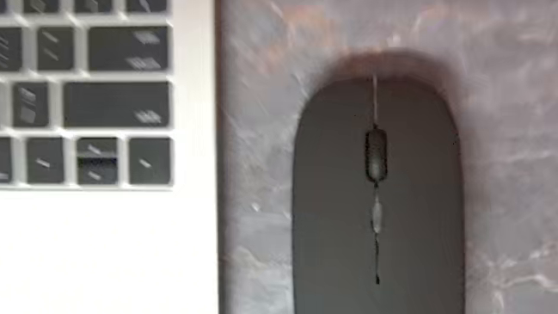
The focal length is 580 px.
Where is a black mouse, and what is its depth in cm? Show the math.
Pixel: (377, 143)
Edge pixels: (292, 247), (463, 247)
Size in the image = 463 - 292 = 171 px
True size ~ 5.9 cm
Distance = focal length * true size / size in the image = 580 * 5.9 / 171 = 20.0 cm
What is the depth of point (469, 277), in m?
0.210
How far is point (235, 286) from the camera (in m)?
0.215
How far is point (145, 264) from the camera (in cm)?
20.8
